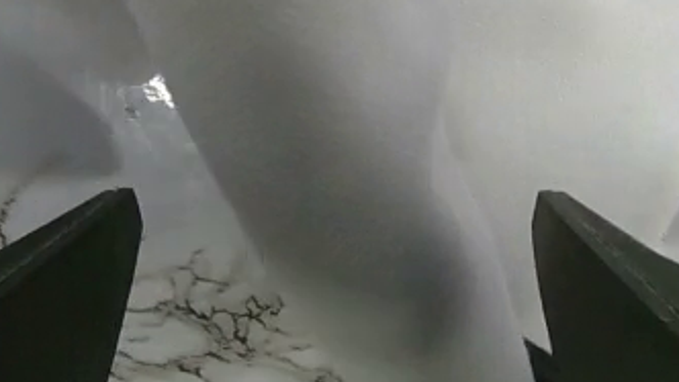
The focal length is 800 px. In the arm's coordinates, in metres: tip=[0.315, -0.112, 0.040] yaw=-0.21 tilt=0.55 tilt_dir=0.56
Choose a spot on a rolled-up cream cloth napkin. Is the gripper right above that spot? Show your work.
Rolled-up cream cloth napkin: at (414, 29)
Going straight down, the gripper lands at: (333, 212)
Error right in the picture: about 0.018 m
Error up in the picture: about 0.032 m
Picture right, in the arm's axes = (cos(yaw), sin(yaw)) = (cos(-0.21), sin(-0.21)) = (0.978, -0.208)
Picture up, in the arm's axes = (-sin(yaw), cos(yaw)) = (0.208, 0.978)
Move = error right * picture right + error up * picture up = 0.018 * (0.978, -0.208) + 0.032 * (0.208, 0.978) = (0.024, 0.028) m
Target = tip + move = (0.315, -0.112) + (0.024, 0.028) = (0.339, -0.084) m
Distance to move = sqrt(0.024^2 + 0.028^2) = 0.037 m
Lined up (within 0.02 m)? 0.037 >= 0.02, so no
